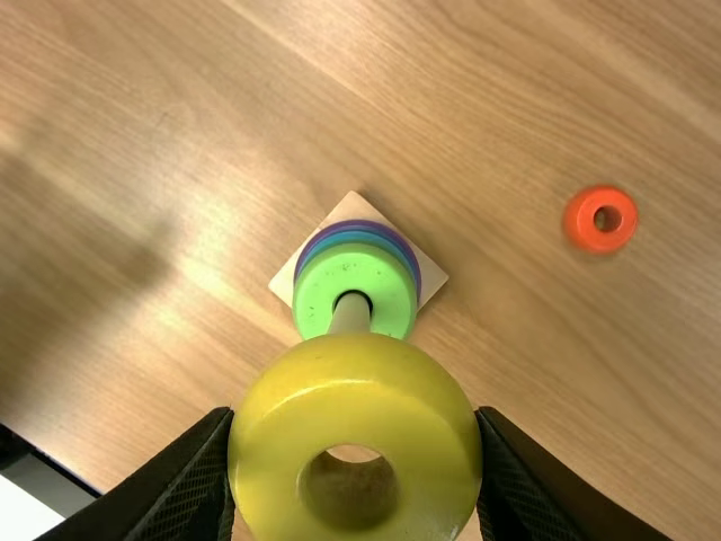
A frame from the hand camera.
Question: Can you tell how far the peg near x=352, y=317 is from the camera? Give it in centimeters.
Answer: 14.6 cm or so.

Question: Tell me the distance between the camera and the surface at x=655, y=230. Give it in centimeters.
Answer: 28.9 cm or so.

Question: Depth-wise, the surface at x=314, y=277 or the surface at x=575, y=273: which comes first?
Answer: The surface at x=314, y=277, it seems.

Question: Say the depth of the surface at x=150, y=135. Give it in centimeters.
Answer: Roughly 29.6 cm.

